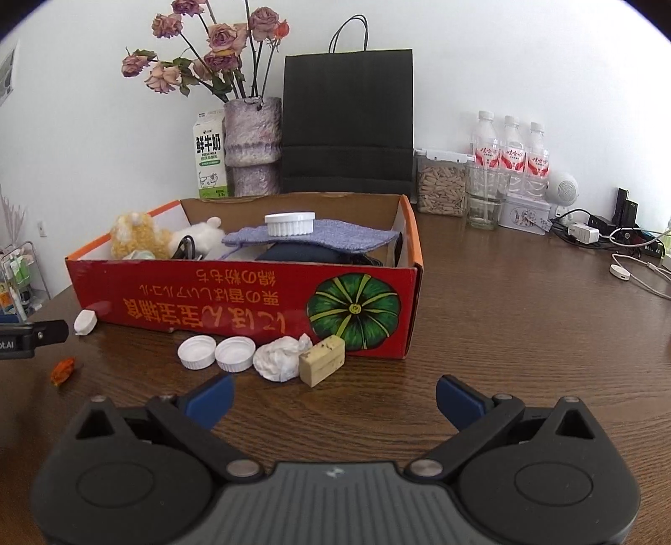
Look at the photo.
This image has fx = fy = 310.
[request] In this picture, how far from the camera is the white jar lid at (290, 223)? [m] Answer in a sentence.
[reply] It's roughly 0.24 metres from the lens.
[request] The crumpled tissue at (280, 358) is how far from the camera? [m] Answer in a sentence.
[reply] It's roughly 0.20 metres from the lens.
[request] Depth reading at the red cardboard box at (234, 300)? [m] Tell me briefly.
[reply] Roughly 0.21 metres from the viewpoint.
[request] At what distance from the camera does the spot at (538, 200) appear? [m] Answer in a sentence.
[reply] I'd estimate 0.49 metres.
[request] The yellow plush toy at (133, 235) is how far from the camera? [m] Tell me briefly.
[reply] Somewhere near 0.25 metres.
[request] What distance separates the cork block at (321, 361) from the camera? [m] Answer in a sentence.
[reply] It's 0.19 metres away.
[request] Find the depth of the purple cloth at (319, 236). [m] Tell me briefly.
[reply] Maybe 0.24 metres.
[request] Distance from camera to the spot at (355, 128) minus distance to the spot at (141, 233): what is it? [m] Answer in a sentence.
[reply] The spot at (355, 128) is farther by 0.26 metres.
